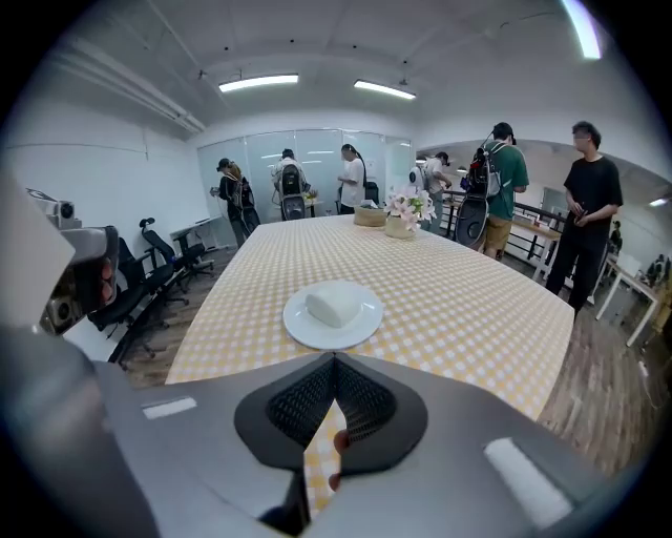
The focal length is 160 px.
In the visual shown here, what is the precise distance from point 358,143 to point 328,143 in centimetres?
71.4

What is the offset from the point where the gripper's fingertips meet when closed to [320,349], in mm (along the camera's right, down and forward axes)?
(-13, 42, 80)

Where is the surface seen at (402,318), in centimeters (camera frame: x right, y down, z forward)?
(10.0, 7.0, 22.4)

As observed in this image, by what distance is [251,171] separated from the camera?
2.702 metres

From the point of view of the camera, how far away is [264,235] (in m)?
0.698

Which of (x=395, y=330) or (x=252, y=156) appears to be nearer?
(x=395, y=330)

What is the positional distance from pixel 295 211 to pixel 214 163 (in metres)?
2.280

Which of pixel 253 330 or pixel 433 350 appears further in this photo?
pixel 253 330

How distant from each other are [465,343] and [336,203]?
3.643 meters

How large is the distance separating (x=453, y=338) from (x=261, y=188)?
3710 millimetres

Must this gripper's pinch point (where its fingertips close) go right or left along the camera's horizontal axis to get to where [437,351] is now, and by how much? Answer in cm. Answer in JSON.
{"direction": "right", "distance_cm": 13.4}

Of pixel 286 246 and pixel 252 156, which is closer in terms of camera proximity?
pixel 286 246

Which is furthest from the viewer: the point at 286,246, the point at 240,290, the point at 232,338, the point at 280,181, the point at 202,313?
the point at 280,181

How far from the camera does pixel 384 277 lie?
0.330m

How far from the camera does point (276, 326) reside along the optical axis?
0.222 metres

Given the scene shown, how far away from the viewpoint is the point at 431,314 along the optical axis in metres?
0.225

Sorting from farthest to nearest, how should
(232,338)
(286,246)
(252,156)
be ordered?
(252,156)
(286,246)
(232,338)

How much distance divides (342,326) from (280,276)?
0.669 ft

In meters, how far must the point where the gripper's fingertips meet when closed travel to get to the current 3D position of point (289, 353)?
0.103

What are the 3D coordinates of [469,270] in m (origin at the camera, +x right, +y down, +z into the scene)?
(0.340, -0.006, 0.335)

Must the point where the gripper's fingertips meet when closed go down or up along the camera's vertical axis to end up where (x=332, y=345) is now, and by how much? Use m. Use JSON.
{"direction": "down", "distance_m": 0.039}

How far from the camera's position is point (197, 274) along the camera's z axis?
207.0cm

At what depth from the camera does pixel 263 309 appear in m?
0.255

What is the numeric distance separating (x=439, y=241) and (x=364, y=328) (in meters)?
0.512

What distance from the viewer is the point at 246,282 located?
33.8 centimetres

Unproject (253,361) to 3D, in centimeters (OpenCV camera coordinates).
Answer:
(-10.2, 11.0, 16.8)

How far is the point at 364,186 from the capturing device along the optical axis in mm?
2237
